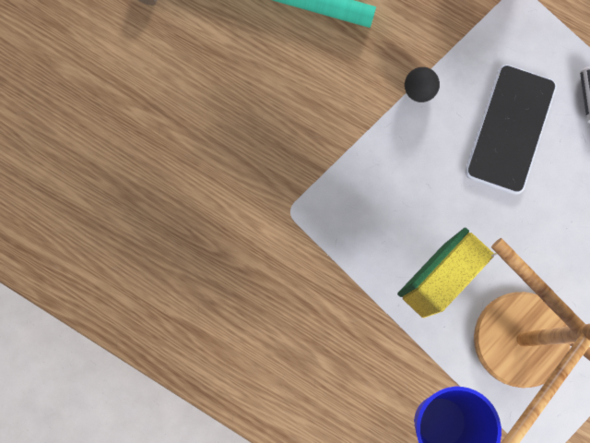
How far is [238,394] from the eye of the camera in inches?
35.19

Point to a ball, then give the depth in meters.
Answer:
(421, 84), 0.911 meters

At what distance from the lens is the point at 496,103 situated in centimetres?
93.9

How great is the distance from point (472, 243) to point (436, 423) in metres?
0.162

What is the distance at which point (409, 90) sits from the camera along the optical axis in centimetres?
92.1

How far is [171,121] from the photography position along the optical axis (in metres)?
0.946

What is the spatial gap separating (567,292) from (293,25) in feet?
1.431

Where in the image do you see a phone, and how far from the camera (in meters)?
[511, 129], 0.934 meters

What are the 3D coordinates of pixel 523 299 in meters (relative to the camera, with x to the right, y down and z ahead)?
(0.249, 0.085, 0.896)

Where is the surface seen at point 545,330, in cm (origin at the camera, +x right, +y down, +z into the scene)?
(24.2, 10.6, 79.4)

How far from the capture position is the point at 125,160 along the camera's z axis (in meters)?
0.938

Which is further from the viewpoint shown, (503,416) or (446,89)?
(446,89)

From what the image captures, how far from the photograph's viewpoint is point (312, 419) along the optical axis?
889mm

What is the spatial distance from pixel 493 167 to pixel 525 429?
37.3cm

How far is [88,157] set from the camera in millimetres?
939

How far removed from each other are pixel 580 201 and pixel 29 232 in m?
0.623

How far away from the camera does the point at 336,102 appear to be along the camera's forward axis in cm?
94.9

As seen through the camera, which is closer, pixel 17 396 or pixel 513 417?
pixel 513 417

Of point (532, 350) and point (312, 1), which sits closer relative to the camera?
point (532, 350)
